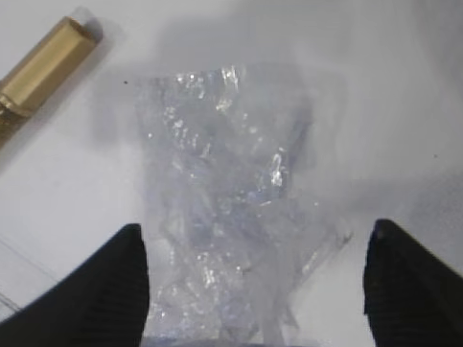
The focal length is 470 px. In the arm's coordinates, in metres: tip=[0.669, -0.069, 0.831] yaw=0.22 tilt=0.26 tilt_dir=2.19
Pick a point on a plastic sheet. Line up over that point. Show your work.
Plastic sheet: at (238, 236)
Spot straight below the gripper: (262, 192)
Offset right in the image ≈ -0.007 m
Offset up in the image ≈ -0.015 m
Image right, in the arm's axes = (cos(yaw), sin(yaw)) = (cos(0.22), sin(0.22)) = (0.976, 0.218)
Image up, in the arm's axes = (-sin(yaw), cos(yaw)) = (-0.218, 0.976)
Move = offset right × image right + offset up × image up = -0.007 × (0.976, 0.218) + (-0.015) × (-0.218, 0.976) = (-0.004, -0.016) m
Target = tip + move = (0.669, -0.069) + (-0.004, -0.016) = (0.665, -0.085) m
Distance to move = √((-0.004)² + (-0.016)²) = 0.016 m
Lined up before moving (within 0.02 m)? 0.016 < 0.02, so yes
